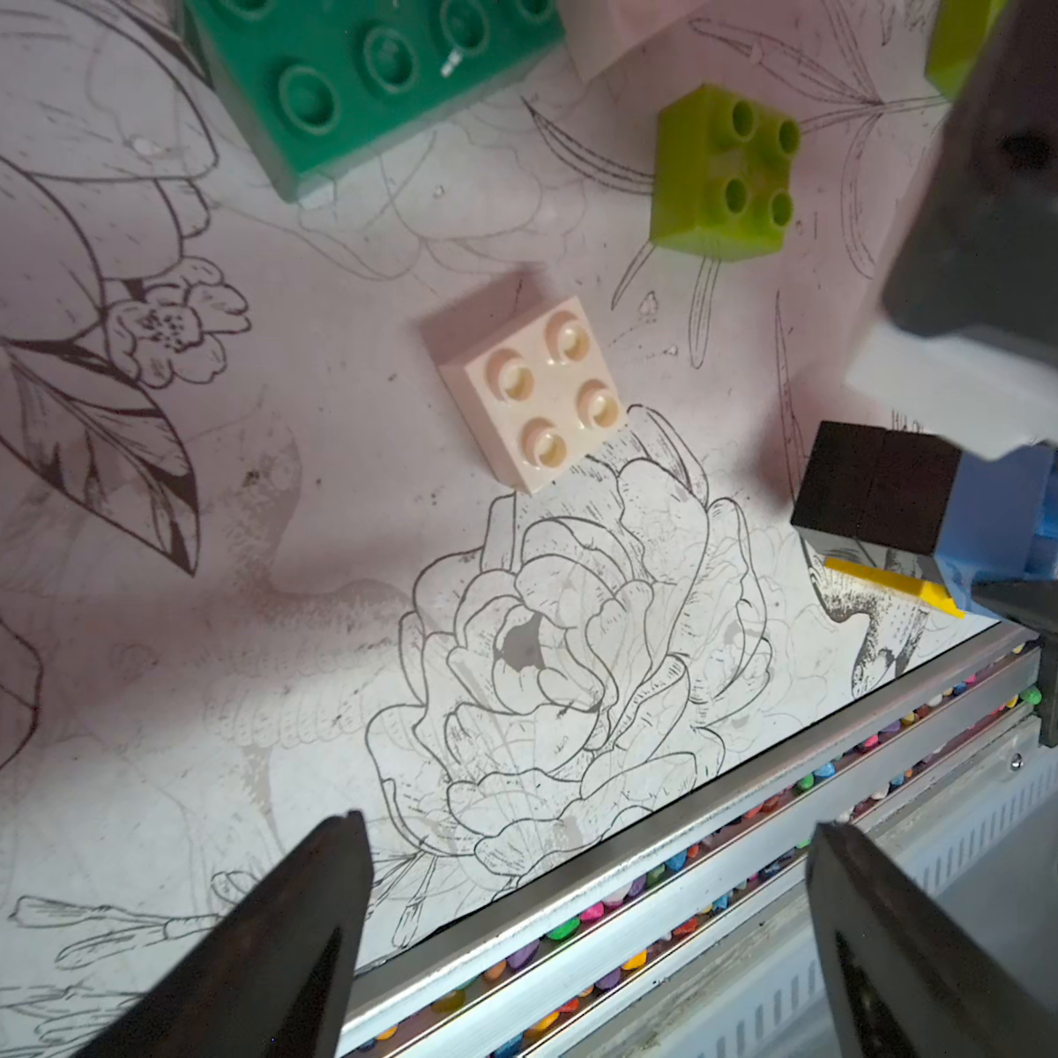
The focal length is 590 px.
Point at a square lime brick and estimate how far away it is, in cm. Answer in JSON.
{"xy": [724, 141], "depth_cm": 14.4}
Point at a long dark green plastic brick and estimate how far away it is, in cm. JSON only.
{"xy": [336, 78], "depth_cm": 10.2}
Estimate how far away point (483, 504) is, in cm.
15.1
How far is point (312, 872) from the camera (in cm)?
7.7
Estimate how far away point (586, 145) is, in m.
0.149
